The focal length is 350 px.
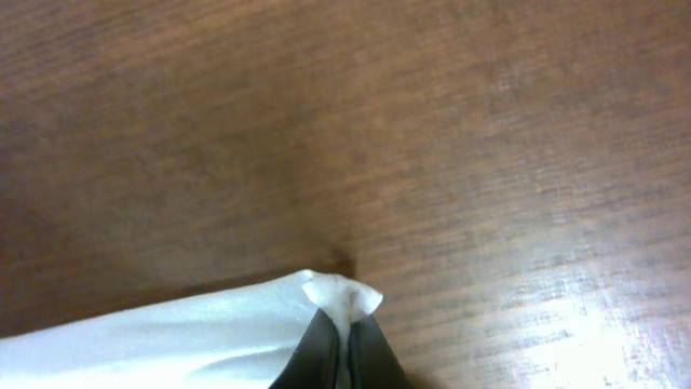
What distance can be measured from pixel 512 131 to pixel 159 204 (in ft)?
0.32

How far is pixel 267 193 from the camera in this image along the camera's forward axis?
96 millimetres

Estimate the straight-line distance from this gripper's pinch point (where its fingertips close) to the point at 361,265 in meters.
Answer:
0.02

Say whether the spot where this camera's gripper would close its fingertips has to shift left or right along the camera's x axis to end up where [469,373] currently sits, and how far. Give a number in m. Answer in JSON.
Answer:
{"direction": "right", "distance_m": 0.037}

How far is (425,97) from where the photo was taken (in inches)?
3.49

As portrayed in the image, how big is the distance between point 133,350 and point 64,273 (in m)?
0.03

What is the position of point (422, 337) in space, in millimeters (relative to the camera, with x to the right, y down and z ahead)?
(23, 41, 100)

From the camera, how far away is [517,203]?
0.09m

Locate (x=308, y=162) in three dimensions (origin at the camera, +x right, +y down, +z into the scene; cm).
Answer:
(-0.9, -0.8, 9.4)

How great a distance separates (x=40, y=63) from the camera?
0.09m

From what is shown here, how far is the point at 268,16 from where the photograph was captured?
88mm

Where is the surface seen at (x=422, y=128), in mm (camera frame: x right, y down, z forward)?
(21, -17, 90)

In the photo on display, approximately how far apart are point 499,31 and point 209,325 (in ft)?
0.36

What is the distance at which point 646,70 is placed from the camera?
84mm

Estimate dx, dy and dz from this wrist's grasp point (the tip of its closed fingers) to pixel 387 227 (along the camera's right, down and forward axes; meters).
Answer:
(0.012, -0.026, 0.000)

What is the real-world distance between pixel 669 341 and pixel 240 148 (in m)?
0.13

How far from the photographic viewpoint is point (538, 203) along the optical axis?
0.09 meters

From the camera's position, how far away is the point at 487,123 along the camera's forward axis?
89 mm

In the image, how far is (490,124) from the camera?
0.09 meters

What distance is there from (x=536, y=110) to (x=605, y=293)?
54 mm

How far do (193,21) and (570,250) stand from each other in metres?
0.12
